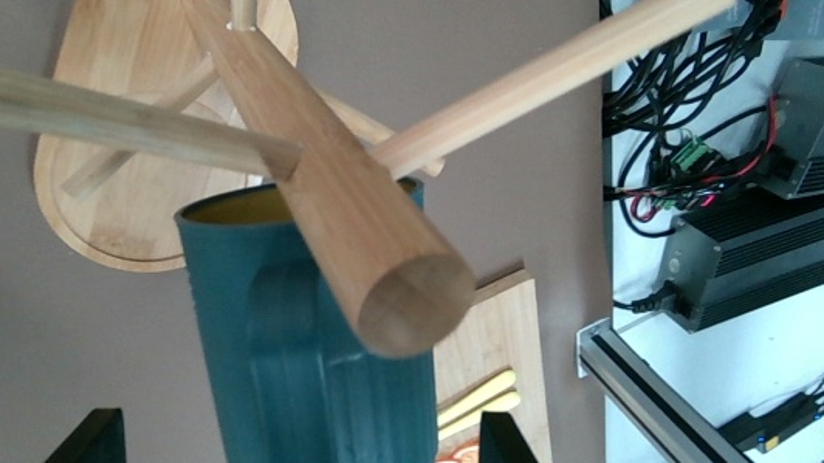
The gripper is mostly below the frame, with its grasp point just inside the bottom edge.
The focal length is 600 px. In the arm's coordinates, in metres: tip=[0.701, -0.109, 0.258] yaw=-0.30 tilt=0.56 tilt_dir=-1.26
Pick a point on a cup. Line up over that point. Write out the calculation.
Cup: at (302, 383)
Spot straight below the gripper: (301, 445)
Offset right in the picture: about 0.001 m
Offset up in the picture: about 0.028 m
Picture right, in the arm's axes = (cos(yaw), sin(yaw)) = (cos(-0.30), sin(-0.30)) = (0.955, -0.296)
Picture up, in the arm's axes = (-sin(yaw), cos(yaw)) = (0.296, 0.955)
Move = offset right * picture right + offset up * picture up = 0.001 * (0.955, -0.296) + 0.028 * (0.296, 0.955) = (0.009, 0.026) m
New position = tip + move = (0.701, -0.109) + (0.009, 0.026) = (0.710, -0.083) m
Length of the move = sqrt(0.009^2 + 0.026^2) = 0.028 m
Already lined up (within 0.02 m)? 0.028 >= 0.02, so no
